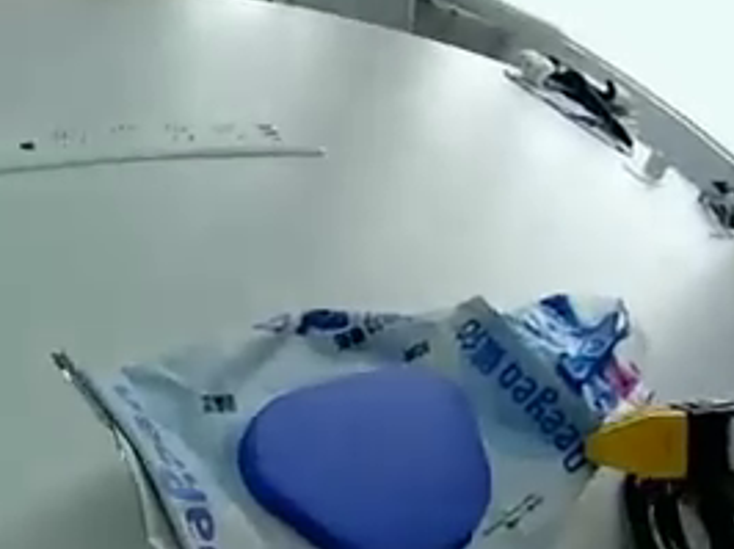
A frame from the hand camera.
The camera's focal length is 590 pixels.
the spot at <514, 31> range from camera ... 2.50 meters
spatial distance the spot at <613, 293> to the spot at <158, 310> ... 0.41 meters
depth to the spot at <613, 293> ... 0.51 meters
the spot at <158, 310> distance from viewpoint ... 0.25 meters
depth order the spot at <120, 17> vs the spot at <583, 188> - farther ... the spot at <583, 188>
